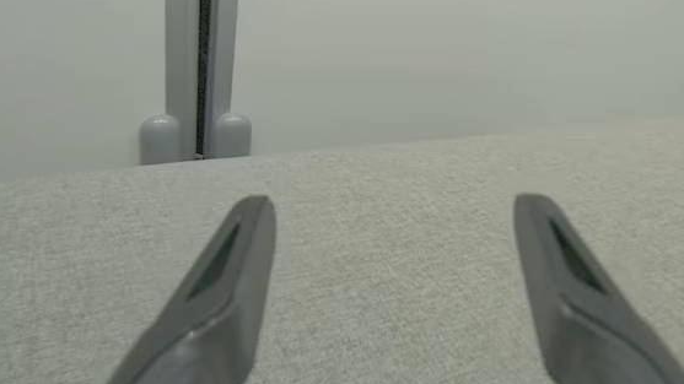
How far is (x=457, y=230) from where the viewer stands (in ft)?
0.92

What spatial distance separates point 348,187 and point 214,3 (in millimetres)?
346

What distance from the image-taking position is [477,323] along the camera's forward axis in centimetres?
22.3

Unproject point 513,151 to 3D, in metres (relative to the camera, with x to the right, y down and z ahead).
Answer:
(0.112, -0.026, 0.384)

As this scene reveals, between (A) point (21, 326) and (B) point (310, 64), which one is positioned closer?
(A) point (21, 326)

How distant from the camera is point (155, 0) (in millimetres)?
555

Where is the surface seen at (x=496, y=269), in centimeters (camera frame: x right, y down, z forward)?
(6.6, 3.3, 25.3)

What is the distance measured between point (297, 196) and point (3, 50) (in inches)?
14.52

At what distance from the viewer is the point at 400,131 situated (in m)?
0.75

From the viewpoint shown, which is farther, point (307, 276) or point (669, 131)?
point (669, 131)

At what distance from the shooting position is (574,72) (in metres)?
0.81

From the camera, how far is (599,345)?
73mm

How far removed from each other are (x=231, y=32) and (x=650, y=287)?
0.47 metres

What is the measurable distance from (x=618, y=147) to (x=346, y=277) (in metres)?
0.28

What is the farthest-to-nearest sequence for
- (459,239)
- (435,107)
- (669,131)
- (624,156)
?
1. (435,107)
2. (669,131)
3. (624,156)
4. (459,239)

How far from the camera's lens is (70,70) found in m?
0.56

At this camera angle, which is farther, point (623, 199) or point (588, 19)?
point (588, 19)

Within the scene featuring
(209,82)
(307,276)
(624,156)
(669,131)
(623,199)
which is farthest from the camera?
(209,82)

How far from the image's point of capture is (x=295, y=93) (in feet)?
2.17

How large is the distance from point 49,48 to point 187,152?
163mm

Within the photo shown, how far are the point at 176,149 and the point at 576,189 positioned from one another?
42.2cm

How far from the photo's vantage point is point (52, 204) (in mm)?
274

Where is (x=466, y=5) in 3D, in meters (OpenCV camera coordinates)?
(0.143, -0.217, 0.682)
